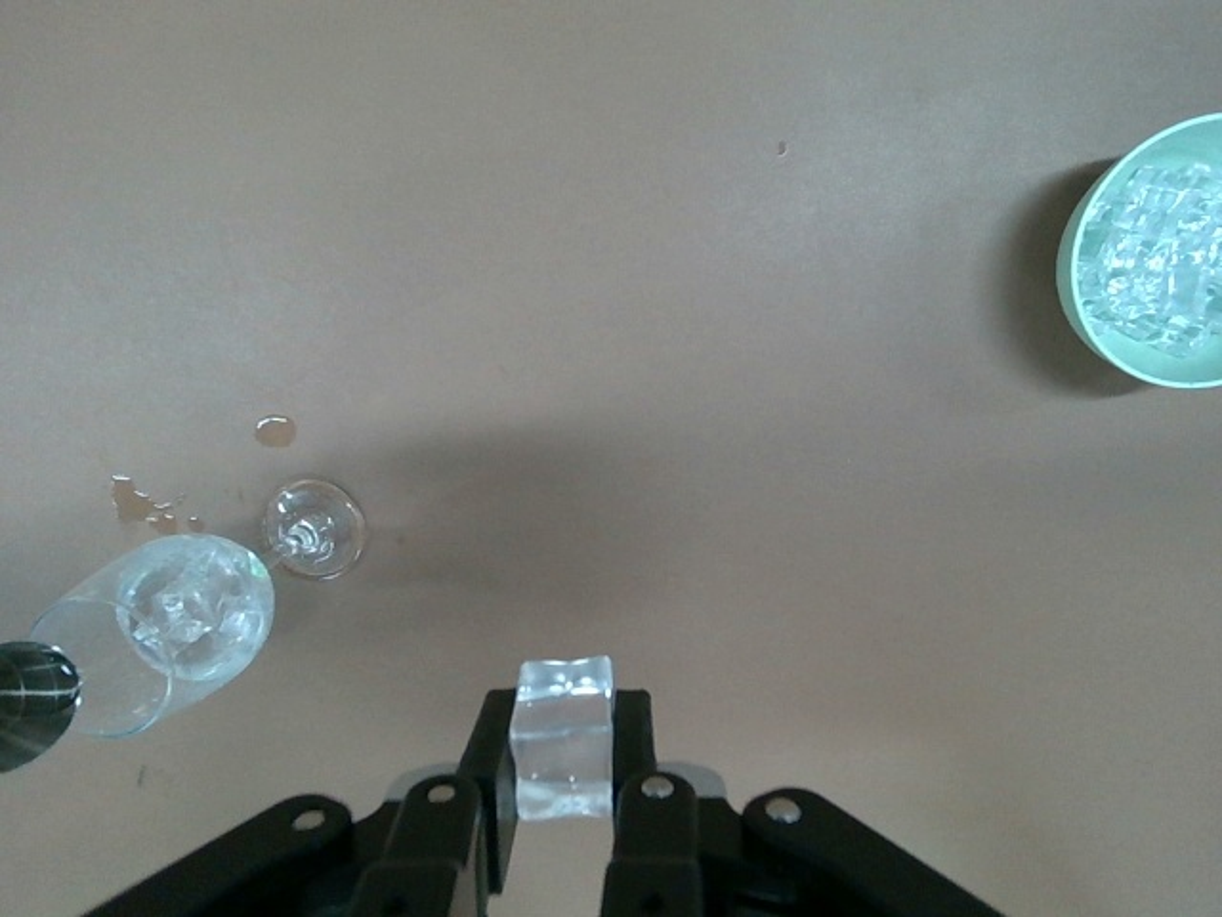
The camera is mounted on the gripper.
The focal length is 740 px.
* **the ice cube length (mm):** 32
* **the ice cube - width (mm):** 20
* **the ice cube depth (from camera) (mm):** 138
